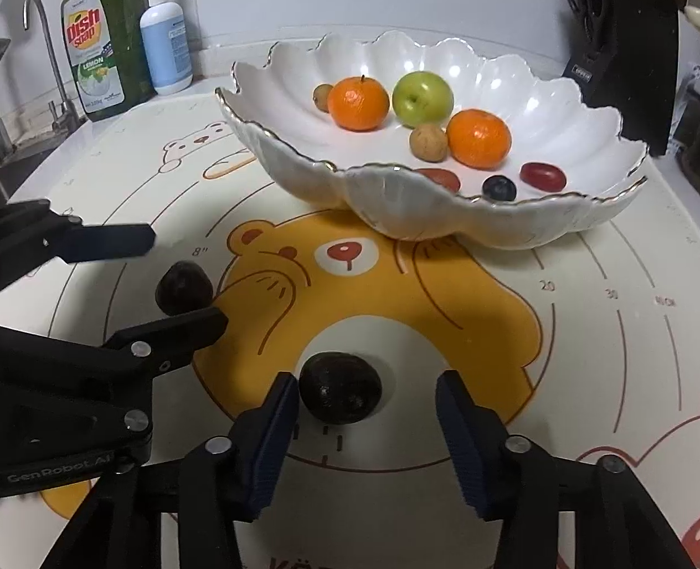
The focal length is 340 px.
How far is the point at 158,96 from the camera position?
1.213 feet

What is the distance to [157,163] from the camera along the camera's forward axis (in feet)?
0.805

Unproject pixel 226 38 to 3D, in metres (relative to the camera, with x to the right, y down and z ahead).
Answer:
(-0.179, -0.346, 0.366)

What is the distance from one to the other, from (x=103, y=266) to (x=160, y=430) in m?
0.119

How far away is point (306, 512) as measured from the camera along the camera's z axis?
3.99 inches

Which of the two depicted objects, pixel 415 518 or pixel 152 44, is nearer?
pixel 415 518

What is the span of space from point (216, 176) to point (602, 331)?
0.876 feet

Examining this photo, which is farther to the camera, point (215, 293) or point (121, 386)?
point (215, 293)

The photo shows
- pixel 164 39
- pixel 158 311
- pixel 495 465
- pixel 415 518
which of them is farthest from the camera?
pixel 164 39

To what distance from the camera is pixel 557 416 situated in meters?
0.120

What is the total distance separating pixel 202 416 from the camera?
0.402 ft

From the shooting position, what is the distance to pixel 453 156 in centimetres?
22.2

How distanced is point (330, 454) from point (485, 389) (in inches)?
2.69

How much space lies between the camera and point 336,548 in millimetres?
93

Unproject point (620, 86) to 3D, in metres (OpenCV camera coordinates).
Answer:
(0.304, -0.230, 0.247)

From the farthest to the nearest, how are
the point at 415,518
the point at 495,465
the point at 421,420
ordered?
the point at 421,420
the point at 415,518
the point at 495,465

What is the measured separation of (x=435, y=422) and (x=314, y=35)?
0.458 metres

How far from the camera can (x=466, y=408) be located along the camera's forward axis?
0.287 ft

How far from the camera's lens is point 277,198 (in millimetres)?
208

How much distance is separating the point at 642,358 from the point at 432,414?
129 mm

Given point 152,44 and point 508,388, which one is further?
point 152,44

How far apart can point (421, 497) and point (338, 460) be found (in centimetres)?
3.4

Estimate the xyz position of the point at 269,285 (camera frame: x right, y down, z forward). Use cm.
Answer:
(-4.0, 0.0, 16.4)
